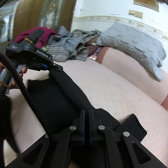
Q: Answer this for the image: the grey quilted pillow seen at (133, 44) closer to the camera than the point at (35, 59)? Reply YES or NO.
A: NO
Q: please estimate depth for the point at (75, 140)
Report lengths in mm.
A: The depth is 58 millimetres.
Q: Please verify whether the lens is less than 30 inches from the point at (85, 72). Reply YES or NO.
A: YES
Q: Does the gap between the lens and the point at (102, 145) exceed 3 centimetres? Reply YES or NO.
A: YES
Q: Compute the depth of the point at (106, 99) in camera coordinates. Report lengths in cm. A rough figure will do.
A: 31 centimetres, roughly.
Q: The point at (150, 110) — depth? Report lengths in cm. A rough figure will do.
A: The point at (150, 110) sits about 29 centimetres away.
